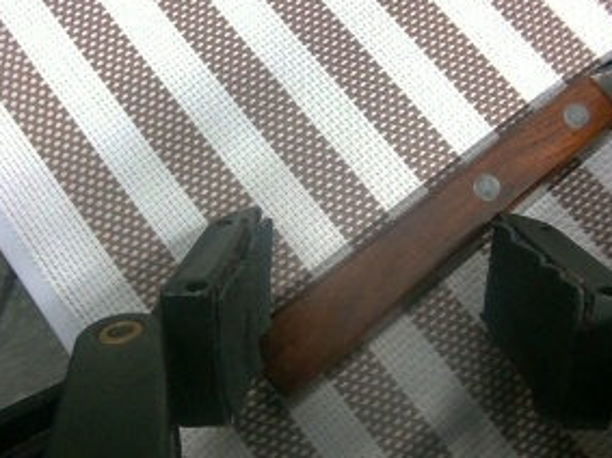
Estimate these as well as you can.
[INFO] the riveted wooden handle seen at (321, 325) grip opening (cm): 1.2
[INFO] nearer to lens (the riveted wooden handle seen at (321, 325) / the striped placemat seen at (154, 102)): riveted wooden handle
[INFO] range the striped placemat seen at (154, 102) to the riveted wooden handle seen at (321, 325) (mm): 70
